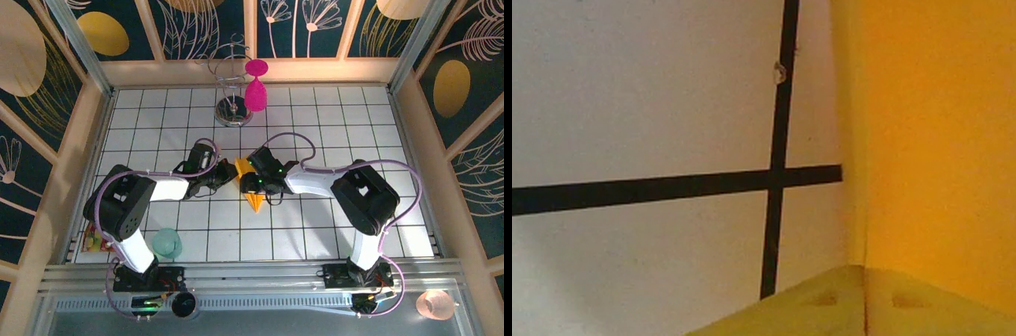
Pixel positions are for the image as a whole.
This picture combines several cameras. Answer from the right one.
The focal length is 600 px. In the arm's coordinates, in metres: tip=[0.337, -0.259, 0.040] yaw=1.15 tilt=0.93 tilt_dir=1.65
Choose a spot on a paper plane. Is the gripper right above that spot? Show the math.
Paper plane: pixel (997, 124)
Spot straight below the gripper: (737, 254)
Offset right in the image ≈ 0.043 m
Offset up in the image ≈ 0.023 m
Image right, in the arm's axes = (cos(yaw), sin(yaw)) = (cos(1.15), sin(1.15)) = (0.408, 0.913)
Image up, in the arm's axes = (-sin(yaw), cos(yaw)) = (-0.913, 0.408)
Move = offset right × image right + offset up × image up = 0.043 × (0.408, 0.913) + 0.023 × (-0.913, 0.408) = (-0.003, 0.049) m
New position = tip + move = (0.337, -0.259) + (-0.003, 0.049) = (0.334, -0.210) m
Length of the move = √((-0.003)² + 0.049²) = 0.049 m
Lined up (within 0.02 m)? 0.049 ≥ 0.02, so no
